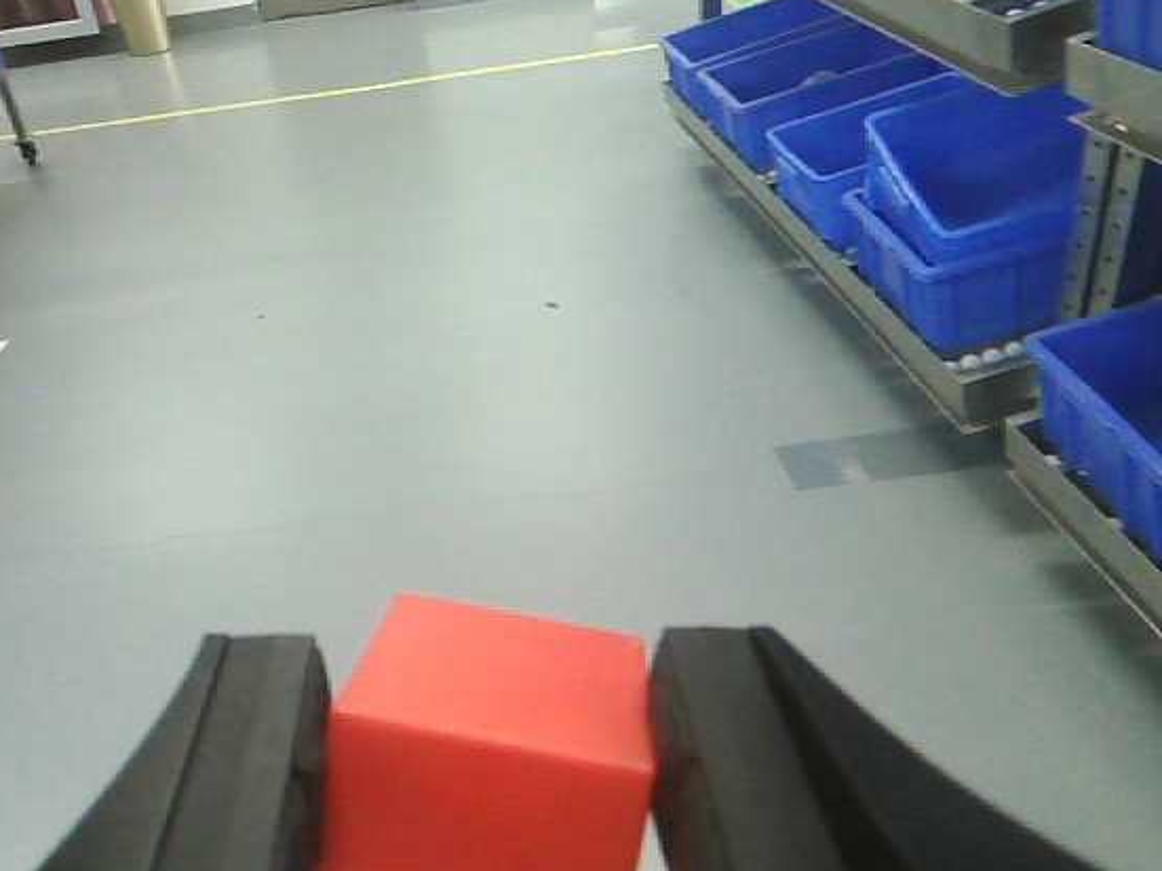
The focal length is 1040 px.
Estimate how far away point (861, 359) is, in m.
2.037
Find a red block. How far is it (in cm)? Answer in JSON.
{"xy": [481, 779], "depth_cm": 10.6}
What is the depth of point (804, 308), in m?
2.232
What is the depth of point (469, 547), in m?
1.707
